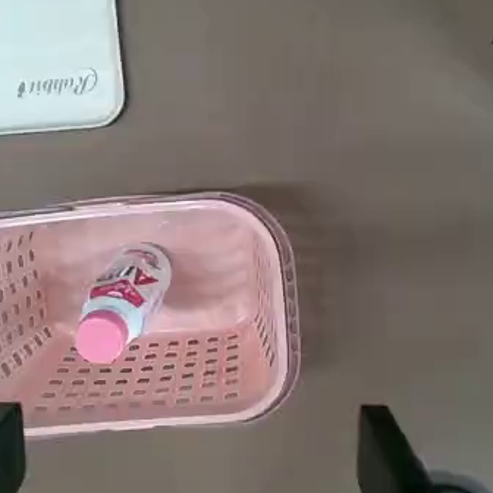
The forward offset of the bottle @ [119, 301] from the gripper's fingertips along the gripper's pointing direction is 30.4 cm.
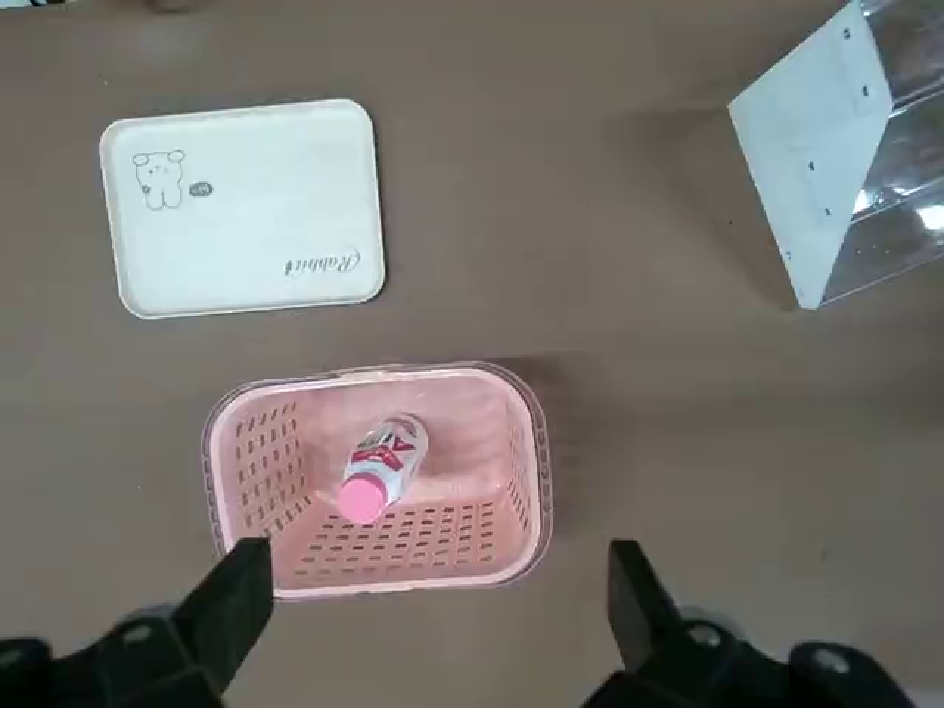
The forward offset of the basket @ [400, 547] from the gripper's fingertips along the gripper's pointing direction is 39.5 cm.
